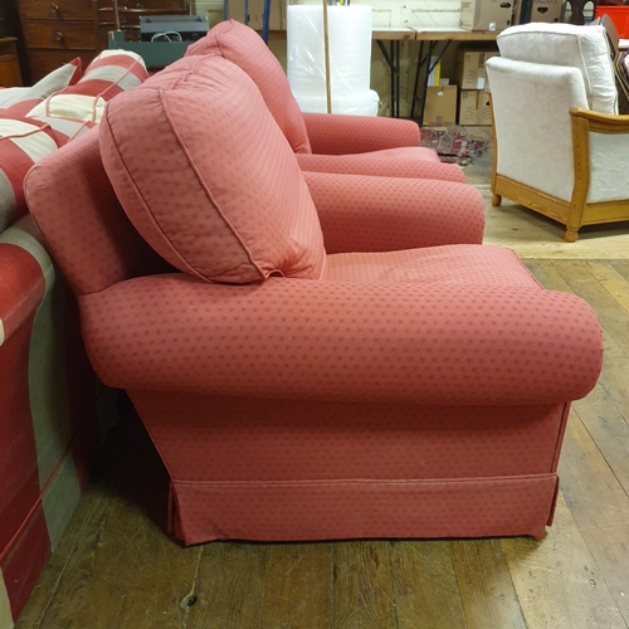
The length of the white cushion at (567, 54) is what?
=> About 0.47 m.
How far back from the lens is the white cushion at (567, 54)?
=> About 3.88 m.
